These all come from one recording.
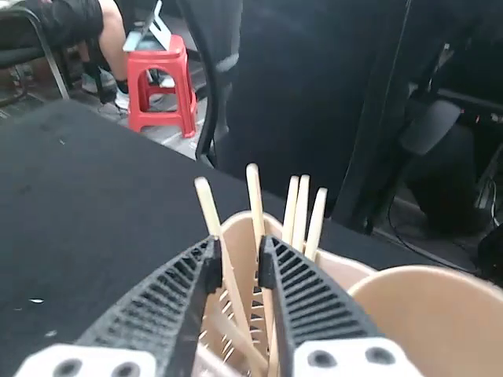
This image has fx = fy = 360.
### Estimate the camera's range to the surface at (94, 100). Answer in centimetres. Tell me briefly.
It's about 189.0 centimetres away.

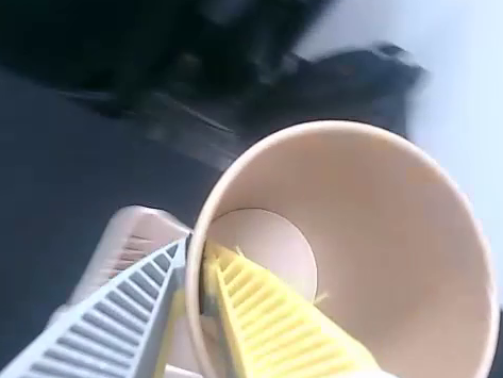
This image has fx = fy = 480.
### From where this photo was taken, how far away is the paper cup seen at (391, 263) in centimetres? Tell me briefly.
The depth is 16.9 centimetres.

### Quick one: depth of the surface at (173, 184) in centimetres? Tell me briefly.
About 47.0 centimetres.

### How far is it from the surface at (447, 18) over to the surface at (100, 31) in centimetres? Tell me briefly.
I get 72.5 centimetres.

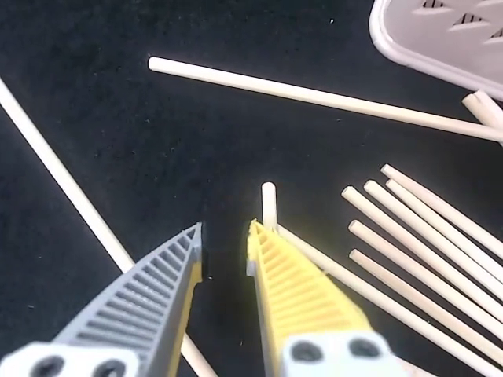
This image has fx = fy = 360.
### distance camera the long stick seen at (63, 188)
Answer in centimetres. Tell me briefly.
It's 15.3 centimetres away.

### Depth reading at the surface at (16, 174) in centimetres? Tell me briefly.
Roughly 15.0 centimetres from the viewpoint.

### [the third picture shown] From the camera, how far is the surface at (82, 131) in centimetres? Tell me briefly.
Approximately 15.7 centimetres.

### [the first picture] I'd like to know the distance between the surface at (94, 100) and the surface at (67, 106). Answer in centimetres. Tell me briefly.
Close to 148.3 centimetres.

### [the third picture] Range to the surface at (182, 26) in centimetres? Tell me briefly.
Looks like 16.5 centimetres.

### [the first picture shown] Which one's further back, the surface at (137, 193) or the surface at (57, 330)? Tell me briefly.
The surface at (137, 193) is farther.

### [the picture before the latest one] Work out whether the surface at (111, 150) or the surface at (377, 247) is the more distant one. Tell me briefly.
I'd go with the surface at (111, 150).

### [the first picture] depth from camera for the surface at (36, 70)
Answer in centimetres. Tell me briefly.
Roughly 189.7 centimetres.

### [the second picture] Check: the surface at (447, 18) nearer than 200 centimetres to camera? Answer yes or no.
Yes

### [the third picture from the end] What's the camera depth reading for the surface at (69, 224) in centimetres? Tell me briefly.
The depth is 36.7 centimetres.

